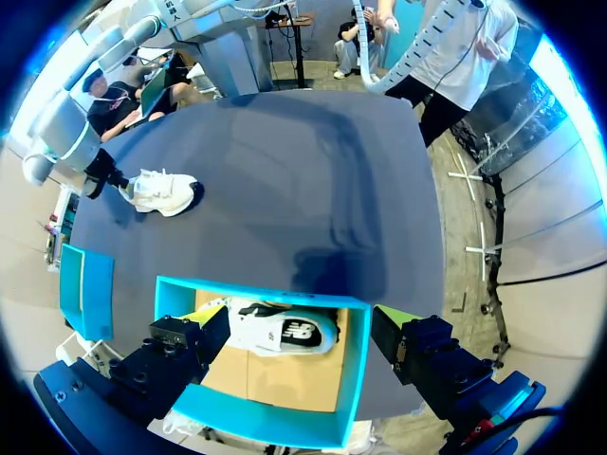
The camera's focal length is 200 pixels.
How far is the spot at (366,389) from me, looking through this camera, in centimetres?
33.8 cm.
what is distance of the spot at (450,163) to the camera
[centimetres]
128.1 cm.
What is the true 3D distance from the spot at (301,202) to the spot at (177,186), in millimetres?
317 mm.
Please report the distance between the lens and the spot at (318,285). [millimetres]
412 mm.
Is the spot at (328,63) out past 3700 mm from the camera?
No.
